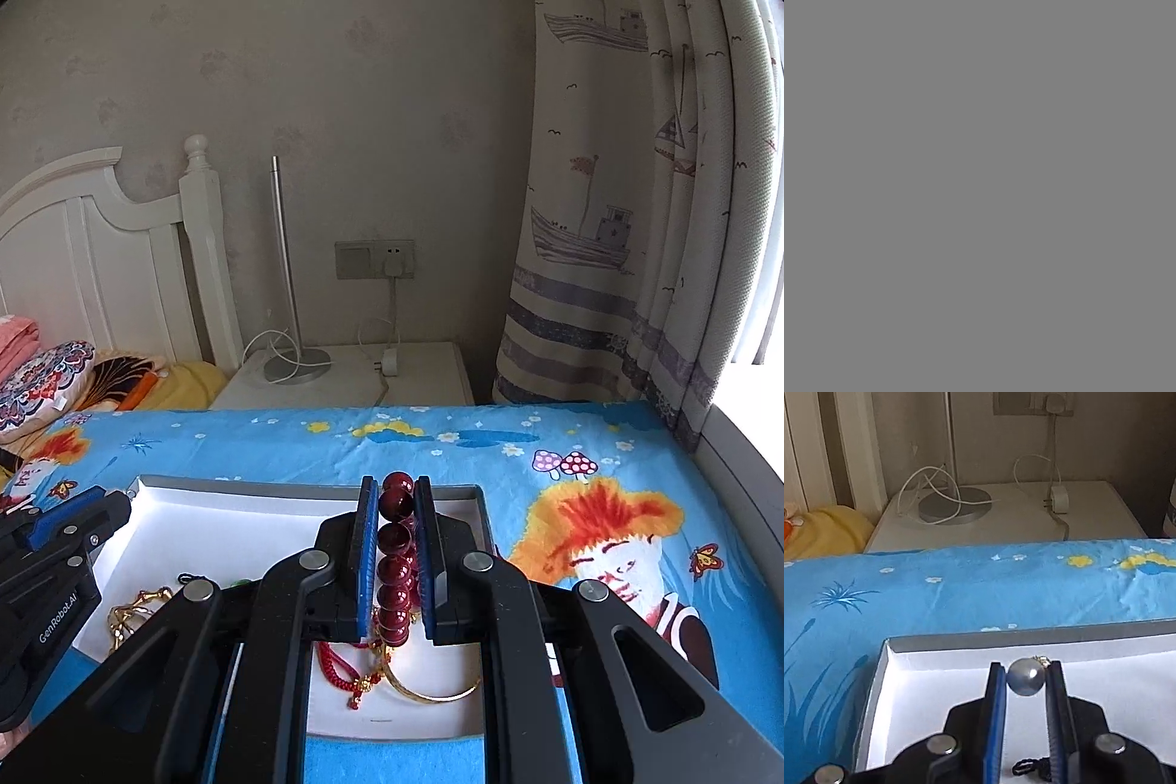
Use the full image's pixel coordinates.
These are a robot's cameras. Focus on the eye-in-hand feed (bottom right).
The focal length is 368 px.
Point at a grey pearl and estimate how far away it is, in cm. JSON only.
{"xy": [1025, 678], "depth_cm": 12.1}
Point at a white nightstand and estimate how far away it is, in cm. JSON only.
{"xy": [1009, 516], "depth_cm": 70.8}
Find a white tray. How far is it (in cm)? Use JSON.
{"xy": [1148, 637], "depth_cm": 24.1}
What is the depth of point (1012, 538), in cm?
64.7
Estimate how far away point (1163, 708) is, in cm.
21.4
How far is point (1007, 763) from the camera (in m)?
0.188
